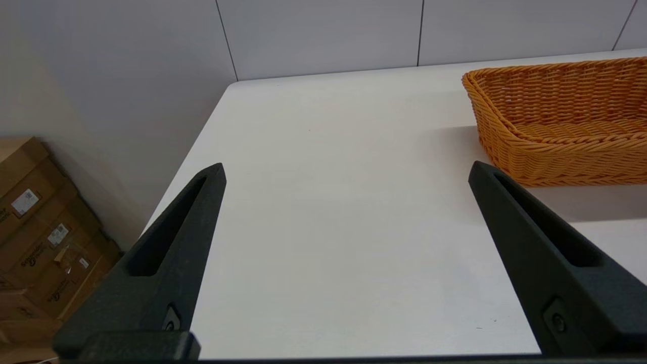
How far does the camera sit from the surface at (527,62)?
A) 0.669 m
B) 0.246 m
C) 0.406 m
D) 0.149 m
A
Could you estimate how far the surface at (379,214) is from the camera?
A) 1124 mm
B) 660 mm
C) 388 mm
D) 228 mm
C
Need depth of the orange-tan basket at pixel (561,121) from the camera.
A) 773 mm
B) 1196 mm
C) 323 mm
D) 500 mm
D
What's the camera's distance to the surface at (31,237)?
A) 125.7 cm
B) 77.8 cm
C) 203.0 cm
B
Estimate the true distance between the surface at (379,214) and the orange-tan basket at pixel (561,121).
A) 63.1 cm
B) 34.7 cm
B
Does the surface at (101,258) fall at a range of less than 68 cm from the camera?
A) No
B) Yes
A
